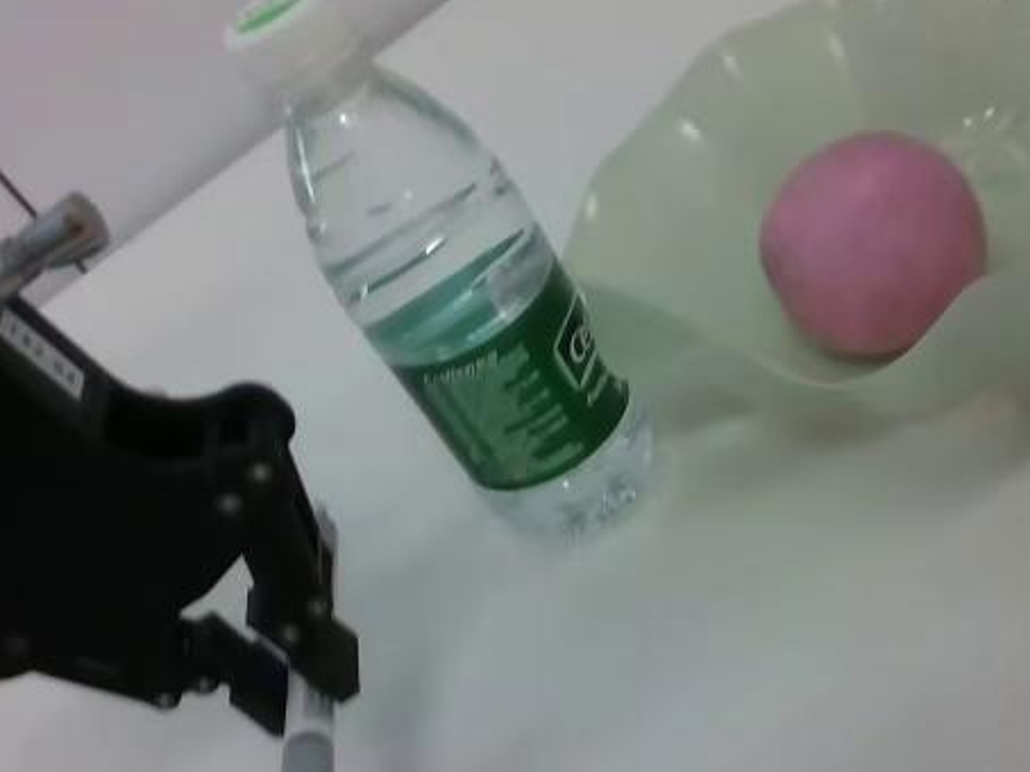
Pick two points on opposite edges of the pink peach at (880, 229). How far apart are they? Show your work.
True size ≈ 6.4 cm
Opposite edges: (789, 321), (950, 161)
Size in the image = sqrt((950 - 789)^2 + (321 - 161)^2) = 227 px
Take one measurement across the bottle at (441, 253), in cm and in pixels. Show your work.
True size ≈ 5.9 cm
Opposite edges: (345, 311), (526, 203)
Size in the image = sqrt((526 - 345)^2 + (311 - 203)^2) = 211 px
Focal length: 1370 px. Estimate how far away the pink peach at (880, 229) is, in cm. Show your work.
Distance from the camera = focal length * true size / size in the image = 1370 * 6.4 / 227 = 38.6 cm
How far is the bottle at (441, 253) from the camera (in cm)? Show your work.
Distance from the camera = focal length * true size / size in the image = 1370 * 5.9 / 211 = 38.3 cm
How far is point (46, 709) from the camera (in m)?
0.50
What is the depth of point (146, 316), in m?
0.71
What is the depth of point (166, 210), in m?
0.82
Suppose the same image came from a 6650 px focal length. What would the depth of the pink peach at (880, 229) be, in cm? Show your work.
Distance from the camera = focal length * true size / size in the image = 6650 * 6.4 / 227 = 187.5 cm
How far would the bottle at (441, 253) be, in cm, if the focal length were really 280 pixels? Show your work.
Distance from the camera = focal length * true size / size in the image = 280 * 5.9 / 211 = 7.8 cm
